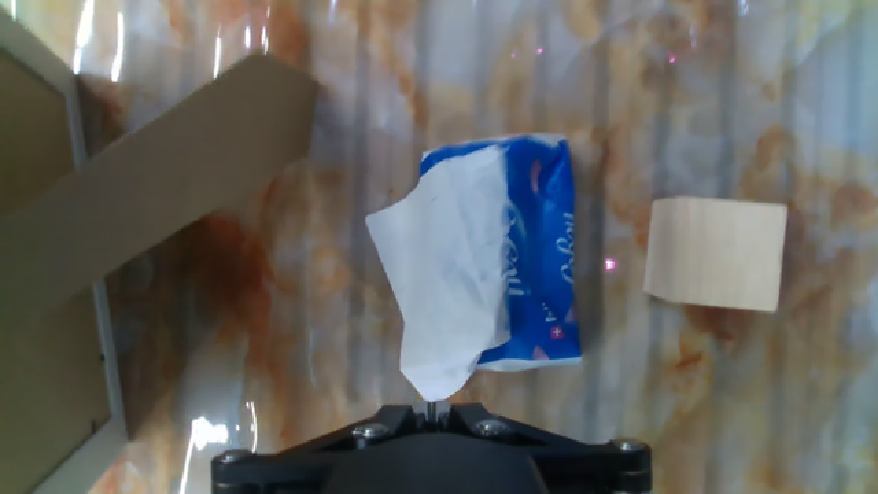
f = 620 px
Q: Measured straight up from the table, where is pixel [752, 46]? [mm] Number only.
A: 0
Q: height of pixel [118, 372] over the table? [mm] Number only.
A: 0
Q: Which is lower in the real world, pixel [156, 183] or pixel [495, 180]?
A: pixel [495, 180]
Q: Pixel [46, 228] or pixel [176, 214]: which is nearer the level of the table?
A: pixel [176, 214]
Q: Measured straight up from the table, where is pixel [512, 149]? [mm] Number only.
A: 47
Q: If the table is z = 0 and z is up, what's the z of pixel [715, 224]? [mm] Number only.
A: 58
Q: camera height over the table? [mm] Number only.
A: 416
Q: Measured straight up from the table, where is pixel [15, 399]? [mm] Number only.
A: 149
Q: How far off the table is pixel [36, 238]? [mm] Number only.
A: 179
